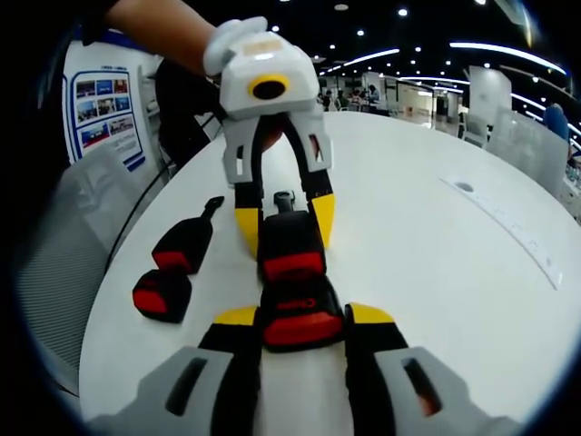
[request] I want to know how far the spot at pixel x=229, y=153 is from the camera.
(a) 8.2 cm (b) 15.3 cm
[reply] b
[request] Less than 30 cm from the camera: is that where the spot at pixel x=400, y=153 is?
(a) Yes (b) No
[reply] b
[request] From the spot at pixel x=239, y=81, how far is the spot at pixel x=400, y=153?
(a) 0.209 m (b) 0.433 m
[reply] b
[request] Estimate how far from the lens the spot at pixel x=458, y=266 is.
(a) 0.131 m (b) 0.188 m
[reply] a
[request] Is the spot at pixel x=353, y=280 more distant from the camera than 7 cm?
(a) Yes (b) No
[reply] a
